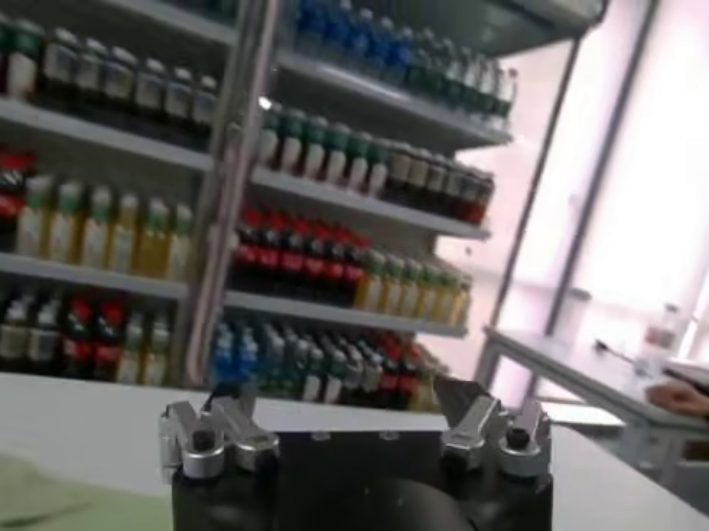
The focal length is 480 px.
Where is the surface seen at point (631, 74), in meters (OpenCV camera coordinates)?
(1.422, -0.985, 2.539)

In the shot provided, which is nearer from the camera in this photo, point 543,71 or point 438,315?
point 438,315

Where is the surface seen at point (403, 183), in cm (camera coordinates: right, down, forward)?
(15.7, -26.6, 156.9)

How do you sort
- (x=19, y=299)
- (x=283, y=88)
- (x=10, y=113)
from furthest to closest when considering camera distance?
(x=283, y=88)
(x=19, y=299)
(x=10, y=113)

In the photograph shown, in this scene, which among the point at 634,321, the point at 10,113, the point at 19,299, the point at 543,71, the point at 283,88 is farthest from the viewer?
the point at 634,321

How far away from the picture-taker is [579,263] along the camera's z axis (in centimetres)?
267.4

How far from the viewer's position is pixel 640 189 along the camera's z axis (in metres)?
2.726

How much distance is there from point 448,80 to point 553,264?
1.413m

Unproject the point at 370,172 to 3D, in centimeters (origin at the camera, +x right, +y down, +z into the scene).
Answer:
(4.7, -29.7, 152.4)

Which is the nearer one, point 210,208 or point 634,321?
point 210,208

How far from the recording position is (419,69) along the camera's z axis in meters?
1.539

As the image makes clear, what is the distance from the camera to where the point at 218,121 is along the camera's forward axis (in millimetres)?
1303

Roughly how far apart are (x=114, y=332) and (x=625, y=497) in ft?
3.831

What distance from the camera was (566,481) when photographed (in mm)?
618

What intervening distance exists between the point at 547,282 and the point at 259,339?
5.737 ft

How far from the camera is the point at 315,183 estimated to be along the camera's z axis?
1403mm

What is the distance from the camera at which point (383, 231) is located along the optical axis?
6.172ft

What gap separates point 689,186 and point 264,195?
2555 mm

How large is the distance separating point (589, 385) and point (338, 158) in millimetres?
915

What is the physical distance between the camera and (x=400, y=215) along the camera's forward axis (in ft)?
5.014

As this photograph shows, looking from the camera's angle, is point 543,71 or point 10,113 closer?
point 10,113

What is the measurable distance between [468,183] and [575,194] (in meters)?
1.202

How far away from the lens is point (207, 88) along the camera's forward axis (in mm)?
1276
